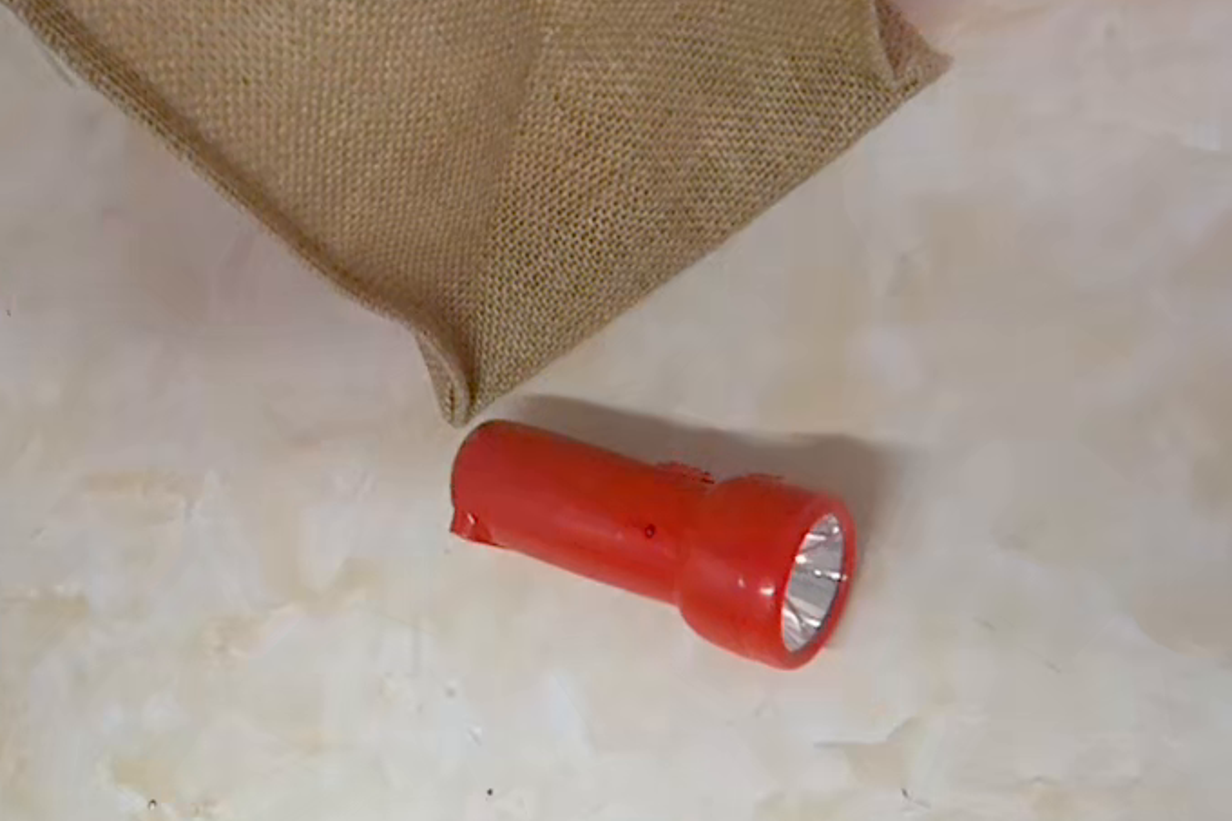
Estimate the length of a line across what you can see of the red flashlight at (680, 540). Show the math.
Real size ≈ 12.4 cm
Edges: (455, 465), (845, 595)
Size in the image = √((845 − 455)² + (595 − 465)²) = 411 px
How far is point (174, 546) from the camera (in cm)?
47.7
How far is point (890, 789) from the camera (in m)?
0.32
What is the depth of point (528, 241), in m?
0.38
